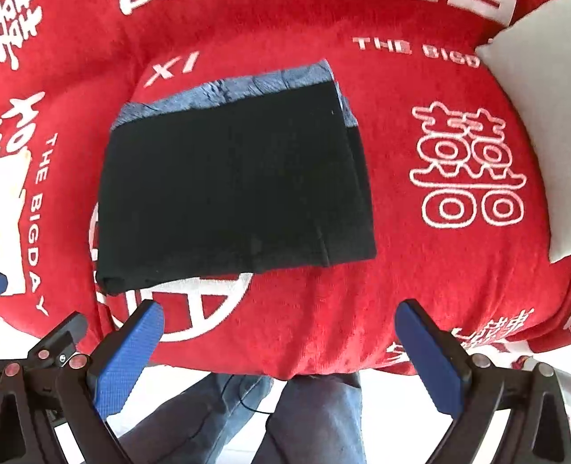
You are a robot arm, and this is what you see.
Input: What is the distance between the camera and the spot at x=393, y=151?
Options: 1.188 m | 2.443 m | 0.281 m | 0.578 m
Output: 0.281 m
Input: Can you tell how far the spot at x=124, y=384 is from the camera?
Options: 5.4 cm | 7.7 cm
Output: 7.7 cm
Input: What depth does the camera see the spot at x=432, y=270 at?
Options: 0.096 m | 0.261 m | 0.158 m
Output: 0.261 m
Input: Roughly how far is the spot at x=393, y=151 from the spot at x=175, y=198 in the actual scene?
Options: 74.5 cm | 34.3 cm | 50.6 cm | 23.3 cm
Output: 23.3 cm
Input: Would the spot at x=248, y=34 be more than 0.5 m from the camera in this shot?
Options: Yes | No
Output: No
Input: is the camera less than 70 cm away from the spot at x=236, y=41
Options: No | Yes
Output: Yes
